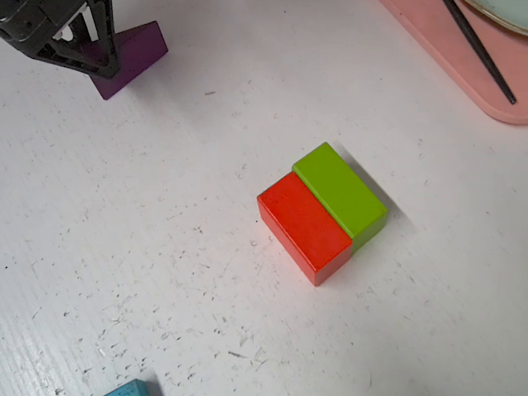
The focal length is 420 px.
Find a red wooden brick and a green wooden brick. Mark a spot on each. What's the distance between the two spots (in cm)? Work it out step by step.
Red wooden brick: pixel (307, 231), depth: about 25.0 cm
Green wooden brick: pixel (345, 194), depth: about 25.9 cm
Gap across the image: about 3.1 cm
Depth gap = 25.9 - 25.0 = 0.9 cm
Total distance = sqrt(gap across the image^2 + depth gap^2) = sqrt(3.1^2 + 0.9^2) = 3.2 cm
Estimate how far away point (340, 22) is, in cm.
35.9
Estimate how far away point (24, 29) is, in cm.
21.1
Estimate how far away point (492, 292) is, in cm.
26.6
